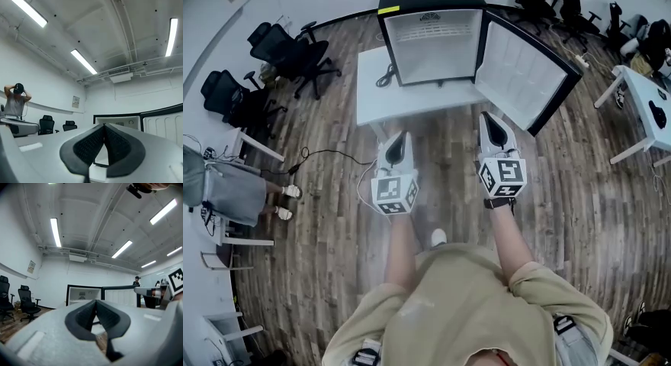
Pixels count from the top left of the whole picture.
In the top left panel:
In camera coordinates, the point at <133, 121> has a depth of 0.61 meters.
The fridge seen at <118, 122> is at a depth of 0.69 meters.
Of the point at <108, 71> and the point at <92, 34>, the lower depth value goes to the point at <92, 34>.
When the point at <71, 43> and the point at <59, 112> are compared by camera distance, the farther is the point at <59, 112>.
